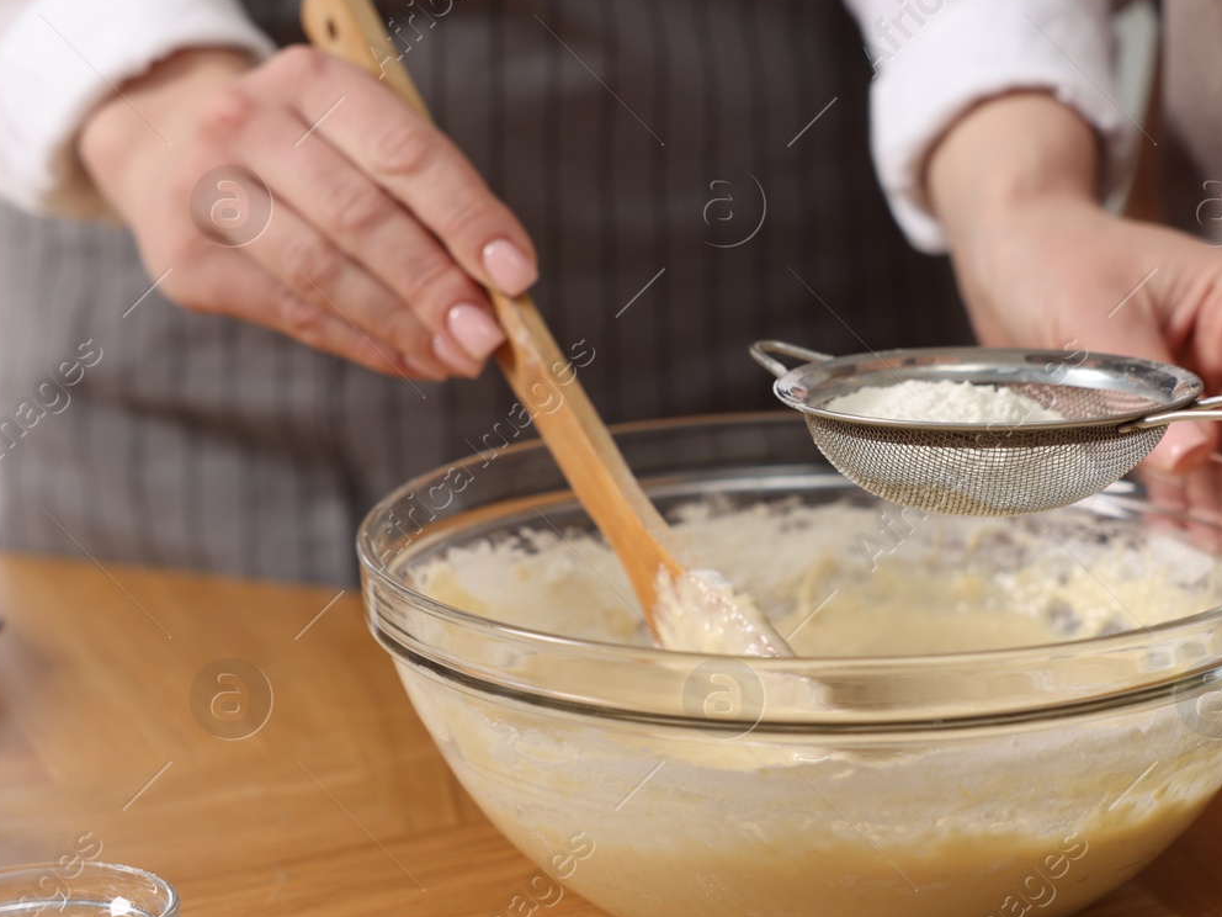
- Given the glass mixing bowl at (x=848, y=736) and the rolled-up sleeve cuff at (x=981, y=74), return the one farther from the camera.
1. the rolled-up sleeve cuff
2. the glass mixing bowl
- 1
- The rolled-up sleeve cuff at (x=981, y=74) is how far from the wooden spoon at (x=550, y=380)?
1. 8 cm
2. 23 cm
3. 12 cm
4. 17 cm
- 2
